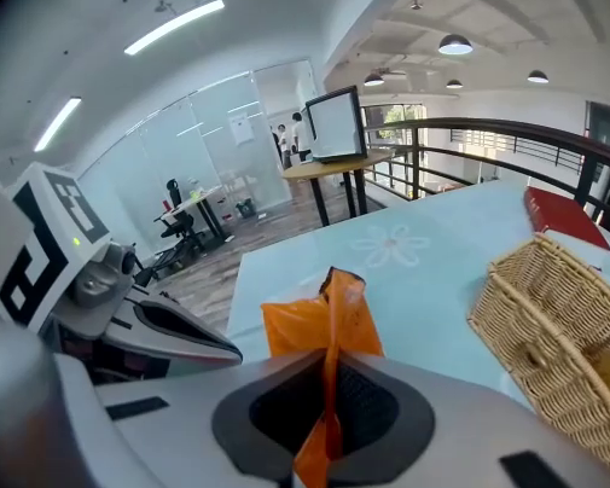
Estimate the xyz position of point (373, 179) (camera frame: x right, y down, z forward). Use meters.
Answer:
(1.065, -1.050, 2.705)

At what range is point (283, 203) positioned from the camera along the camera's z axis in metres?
3.436

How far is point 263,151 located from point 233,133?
0.589 metres

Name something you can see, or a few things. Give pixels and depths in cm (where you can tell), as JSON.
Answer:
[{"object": "woven wicker holder", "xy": [576, 343]}, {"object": "orange plastic tissue pack", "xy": [308, 325], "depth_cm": 11.9}]

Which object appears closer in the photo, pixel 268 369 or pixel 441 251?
pixel 268 369

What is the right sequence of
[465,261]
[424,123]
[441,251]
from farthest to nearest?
[424,123] > [441,251] > [465,261]

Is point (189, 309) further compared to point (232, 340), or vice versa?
point (189, 309)

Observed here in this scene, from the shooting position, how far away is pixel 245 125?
278.3 centimetres

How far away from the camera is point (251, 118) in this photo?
2761mm

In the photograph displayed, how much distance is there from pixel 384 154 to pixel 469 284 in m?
1.335

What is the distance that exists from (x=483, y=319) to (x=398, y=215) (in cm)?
33.1

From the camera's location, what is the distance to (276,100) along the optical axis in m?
3.418

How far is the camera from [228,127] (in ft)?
8.987

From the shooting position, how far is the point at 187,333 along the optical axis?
0.441 feet

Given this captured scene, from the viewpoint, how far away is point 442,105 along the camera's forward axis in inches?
150.00

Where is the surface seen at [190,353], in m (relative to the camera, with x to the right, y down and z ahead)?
(-0.078, 0.069, 0.101)

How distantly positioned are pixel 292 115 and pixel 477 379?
4658 mm

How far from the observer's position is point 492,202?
0.349 m
